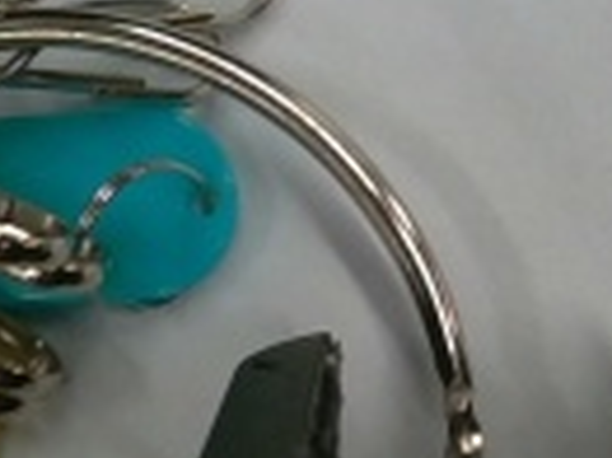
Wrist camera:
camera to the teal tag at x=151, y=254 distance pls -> 0.115 meters.
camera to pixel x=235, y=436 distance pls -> 0.078 meters.
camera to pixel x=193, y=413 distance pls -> 0.117 meters.
